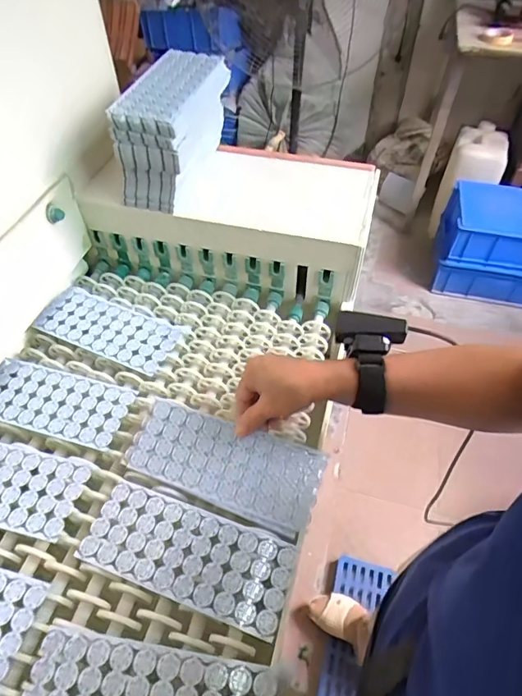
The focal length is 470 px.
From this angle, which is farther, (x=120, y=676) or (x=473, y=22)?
(x=473, y=22)

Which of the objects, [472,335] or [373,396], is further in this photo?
[472,335]

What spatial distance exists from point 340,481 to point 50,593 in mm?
1171

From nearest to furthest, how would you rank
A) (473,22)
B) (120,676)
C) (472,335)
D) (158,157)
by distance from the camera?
(120,676) < (158,157) < (473,22) < (472,335)

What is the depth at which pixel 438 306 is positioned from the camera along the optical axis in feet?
6.216

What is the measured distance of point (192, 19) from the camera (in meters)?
2.228

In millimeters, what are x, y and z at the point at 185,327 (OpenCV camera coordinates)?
(-105, -28, 652)

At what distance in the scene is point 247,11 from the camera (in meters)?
1.918

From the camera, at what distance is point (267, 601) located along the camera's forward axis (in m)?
0.418

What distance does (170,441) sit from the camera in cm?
50.9

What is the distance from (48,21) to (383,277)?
5.320 ft

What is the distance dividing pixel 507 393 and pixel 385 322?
4.98 inches

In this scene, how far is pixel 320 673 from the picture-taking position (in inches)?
45.93

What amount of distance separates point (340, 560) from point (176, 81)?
47.40 inches

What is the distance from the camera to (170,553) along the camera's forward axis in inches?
17.49

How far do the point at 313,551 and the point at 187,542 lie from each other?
994 millimetres

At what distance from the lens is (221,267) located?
694 mm

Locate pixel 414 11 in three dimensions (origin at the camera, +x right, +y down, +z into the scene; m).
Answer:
(0.665, -1.452, 2.011)

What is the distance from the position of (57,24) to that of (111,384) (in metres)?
0.449

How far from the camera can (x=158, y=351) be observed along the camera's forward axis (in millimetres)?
605

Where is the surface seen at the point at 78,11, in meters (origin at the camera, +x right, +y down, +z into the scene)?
(-0.233, -0.430, 0.595)

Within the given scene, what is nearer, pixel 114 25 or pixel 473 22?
pixel 473 22

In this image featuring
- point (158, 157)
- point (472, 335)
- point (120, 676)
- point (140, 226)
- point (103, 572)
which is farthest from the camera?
point (472, 335)
